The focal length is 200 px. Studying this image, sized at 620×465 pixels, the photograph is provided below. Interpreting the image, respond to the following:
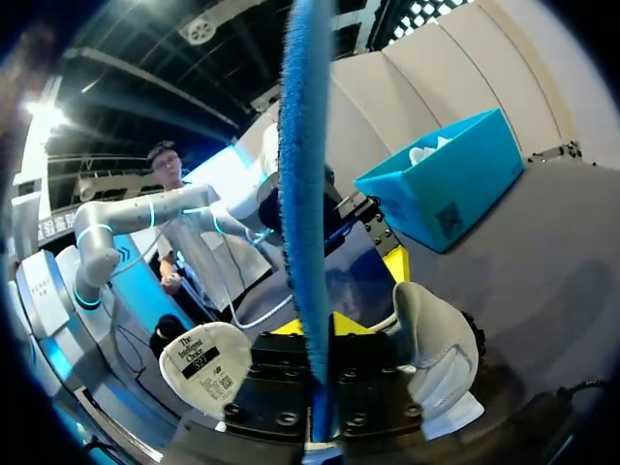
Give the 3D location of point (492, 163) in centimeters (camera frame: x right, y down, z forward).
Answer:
(29.5, -13.1, 24.8)

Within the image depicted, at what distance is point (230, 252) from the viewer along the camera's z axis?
0.952 m

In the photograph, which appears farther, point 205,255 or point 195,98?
point 195,98

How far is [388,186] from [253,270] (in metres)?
0.860

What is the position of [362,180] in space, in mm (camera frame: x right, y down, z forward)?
(95, -140, 478)

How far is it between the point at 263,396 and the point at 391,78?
227.5 centimetres

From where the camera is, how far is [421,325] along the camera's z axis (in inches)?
3.26

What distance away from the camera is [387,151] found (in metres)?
1.579

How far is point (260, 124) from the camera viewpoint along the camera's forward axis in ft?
5.593

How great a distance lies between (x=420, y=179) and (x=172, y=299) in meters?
3.021

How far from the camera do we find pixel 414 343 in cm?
8.1

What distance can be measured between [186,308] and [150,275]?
685 millimetres

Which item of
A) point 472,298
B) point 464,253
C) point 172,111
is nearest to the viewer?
point 472,298

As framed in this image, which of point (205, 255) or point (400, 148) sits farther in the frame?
point (400, 148)

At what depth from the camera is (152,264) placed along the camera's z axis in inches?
84.86

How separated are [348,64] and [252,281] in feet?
6.499

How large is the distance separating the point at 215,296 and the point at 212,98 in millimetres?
4575

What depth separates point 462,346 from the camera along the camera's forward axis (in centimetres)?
7.4

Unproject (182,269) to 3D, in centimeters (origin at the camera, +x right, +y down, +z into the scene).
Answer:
(-191.0, 42.8, 226.0)

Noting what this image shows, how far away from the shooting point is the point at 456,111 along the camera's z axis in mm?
1461

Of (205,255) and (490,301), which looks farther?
(205,255)

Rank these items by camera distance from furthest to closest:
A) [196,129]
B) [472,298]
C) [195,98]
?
1. [196,129]
2. [195,98]
3. [472,298]

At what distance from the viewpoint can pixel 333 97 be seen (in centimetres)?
148.4
